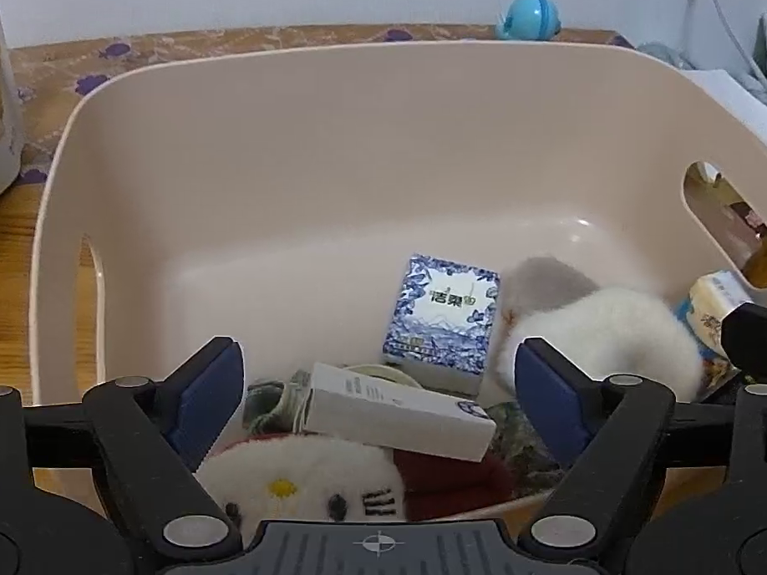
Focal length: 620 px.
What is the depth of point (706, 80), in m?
0.381
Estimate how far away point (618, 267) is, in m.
0.345
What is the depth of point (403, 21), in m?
0.575
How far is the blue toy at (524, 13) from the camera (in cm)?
51.9
